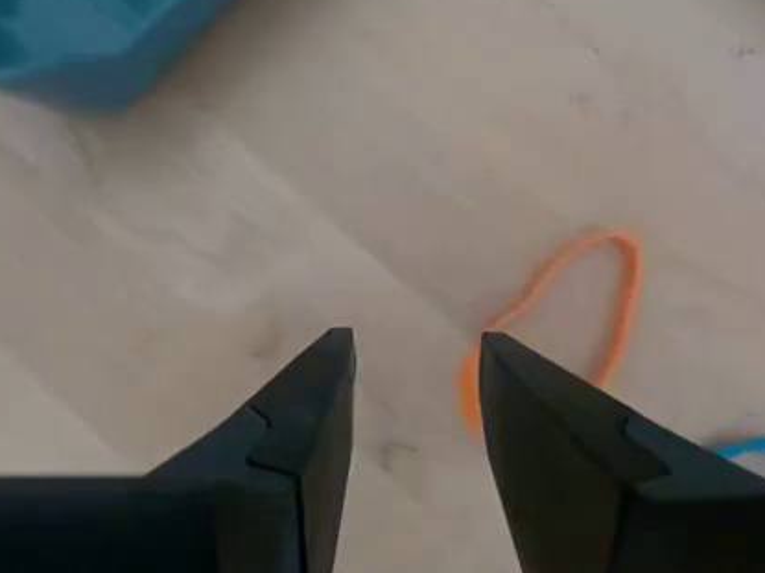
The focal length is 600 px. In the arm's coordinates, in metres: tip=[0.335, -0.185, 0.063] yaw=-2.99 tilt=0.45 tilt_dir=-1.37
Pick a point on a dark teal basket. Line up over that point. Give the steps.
Dark teal basket: pixel (54, 4)
Where the gripper would land: (406, 333)
Offset right in the picture ~ -0.108 m
Offset up in the picture ~ 0.100 m
Picture right, in the arm's axes = (cos(yaw), sin(yaw)) = (cos(-2.99), sin(-2.99)) = (-0.989, -0.151)
Picture up, in the arm's axes = (-sin(yaw), cos(yaw)) = (0.151, -0.989)
Move = offset right * picture right + offset up * picture up = -0.108 * (-0.989, -0.151) + 0.100 * (0.151, -0.989) = (0.122, -0.083) m
Target = tip + move = (0.335, -0.185) + (0.122, -0.083) = (0.457, -0.268) m
Length of the move = sqrt(0.122**2 + (-0.083)**2) = 0.148 m
Lined up already (within 0.02 m)? 0.148 >= 0.02, so no
